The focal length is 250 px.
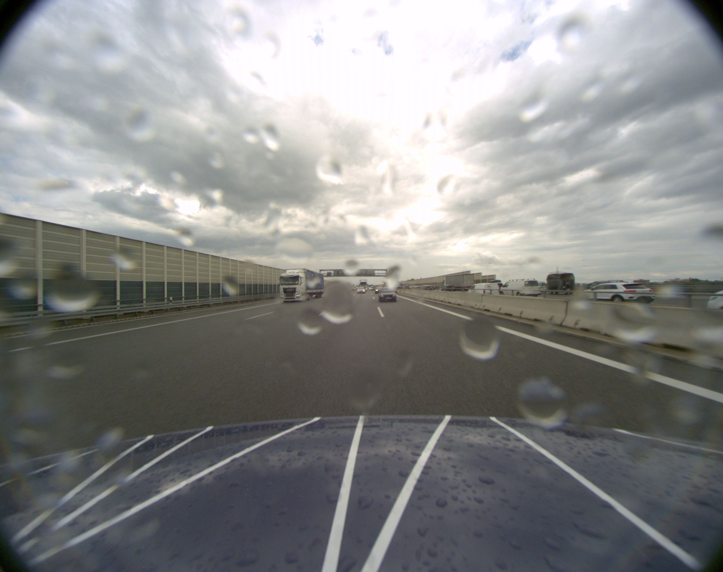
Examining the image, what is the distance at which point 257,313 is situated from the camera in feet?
59.8

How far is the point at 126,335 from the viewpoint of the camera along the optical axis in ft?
34.6

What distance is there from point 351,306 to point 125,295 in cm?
1592

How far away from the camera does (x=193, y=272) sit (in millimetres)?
24565

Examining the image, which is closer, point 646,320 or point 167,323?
point 646,320

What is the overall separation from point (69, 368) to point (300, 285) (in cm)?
2362

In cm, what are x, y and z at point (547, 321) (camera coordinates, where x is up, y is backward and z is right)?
(-109, -861, 626)

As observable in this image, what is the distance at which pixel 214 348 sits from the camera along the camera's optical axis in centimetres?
738

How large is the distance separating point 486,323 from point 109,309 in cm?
2111

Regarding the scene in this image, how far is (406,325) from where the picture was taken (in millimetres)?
10509

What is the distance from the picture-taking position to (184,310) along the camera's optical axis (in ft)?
70.6

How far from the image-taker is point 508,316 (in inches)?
427

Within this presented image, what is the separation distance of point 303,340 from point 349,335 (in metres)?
1.54

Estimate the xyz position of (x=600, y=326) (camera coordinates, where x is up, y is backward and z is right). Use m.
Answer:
(-0.99, -6.67, 6.23)

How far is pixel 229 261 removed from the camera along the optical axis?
3100 centimetres

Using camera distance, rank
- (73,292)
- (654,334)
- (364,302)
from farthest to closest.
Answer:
(364,302)
(73,292)
(654,334)

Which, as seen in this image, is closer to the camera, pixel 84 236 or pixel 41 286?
pixel 41 286

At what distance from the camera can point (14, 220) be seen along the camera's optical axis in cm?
1220

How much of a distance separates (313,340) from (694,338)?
8.46 metres

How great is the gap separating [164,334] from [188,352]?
455cm

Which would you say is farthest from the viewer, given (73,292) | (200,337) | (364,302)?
(364,302)

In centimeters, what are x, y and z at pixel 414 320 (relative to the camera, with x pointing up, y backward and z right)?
(-147, -1194, 243)

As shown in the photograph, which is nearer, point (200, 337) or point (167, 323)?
point (200, 337)
